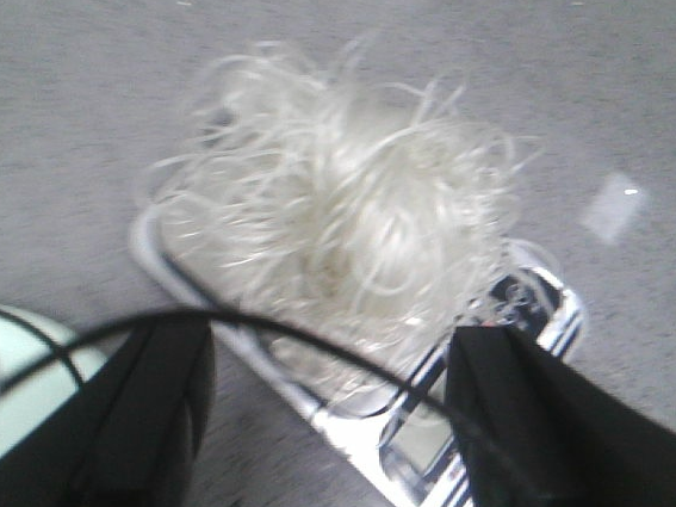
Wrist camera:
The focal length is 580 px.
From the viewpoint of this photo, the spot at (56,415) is 8cm away.
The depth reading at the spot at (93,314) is 28cm.
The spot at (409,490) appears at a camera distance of 26cm.
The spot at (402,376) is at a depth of 27cm.
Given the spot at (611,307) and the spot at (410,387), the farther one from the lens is the spot at (611,307).
